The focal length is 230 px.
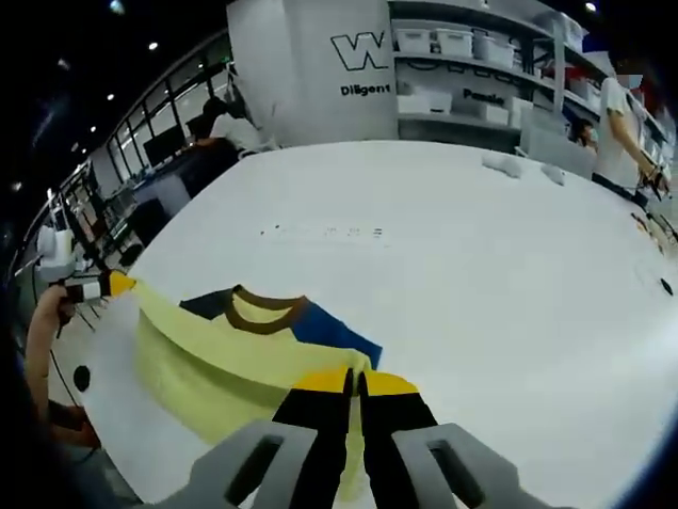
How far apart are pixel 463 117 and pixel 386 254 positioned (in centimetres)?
180.1

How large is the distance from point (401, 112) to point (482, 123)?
2.333 feet

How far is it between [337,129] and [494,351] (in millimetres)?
2575

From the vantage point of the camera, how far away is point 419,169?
56.2cm

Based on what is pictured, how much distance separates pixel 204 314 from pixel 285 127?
2.393m

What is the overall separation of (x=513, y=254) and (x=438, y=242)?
140mm

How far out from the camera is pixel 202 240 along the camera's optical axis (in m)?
0.475

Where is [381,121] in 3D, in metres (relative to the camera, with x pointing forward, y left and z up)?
(2.102, -0.434, 1.452)

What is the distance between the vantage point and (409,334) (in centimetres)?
24.2

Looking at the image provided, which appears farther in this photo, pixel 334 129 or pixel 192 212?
pixel 334 129

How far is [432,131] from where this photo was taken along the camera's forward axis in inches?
76.04

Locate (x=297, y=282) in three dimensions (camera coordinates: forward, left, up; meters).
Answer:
(0.330, 0.061, -0.041)

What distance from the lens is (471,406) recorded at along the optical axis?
0.536 ft

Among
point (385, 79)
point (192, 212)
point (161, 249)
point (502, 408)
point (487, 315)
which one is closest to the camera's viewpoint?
point (502, 408)

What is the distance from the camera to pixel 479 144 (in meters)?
1.869

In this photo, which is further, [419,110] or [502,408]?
[419,110]

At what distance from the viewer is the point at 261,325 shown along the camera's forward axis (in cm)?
27.8

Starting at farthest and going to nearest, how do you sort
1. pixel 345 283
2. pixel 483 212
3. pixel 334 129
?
pixel 334 129
pixel 483 212
pixel 345 283

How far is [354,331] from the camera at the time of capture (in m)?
0.258

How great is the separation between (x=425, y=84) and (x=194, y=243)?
2.427m

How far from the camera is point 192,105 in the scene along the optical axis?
2.512 metres

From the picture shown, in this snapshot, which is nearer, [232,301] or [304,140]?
[232,301]

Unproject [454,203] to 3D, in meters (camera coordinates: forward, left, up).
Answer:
(0.423, -0.243, 0.111)
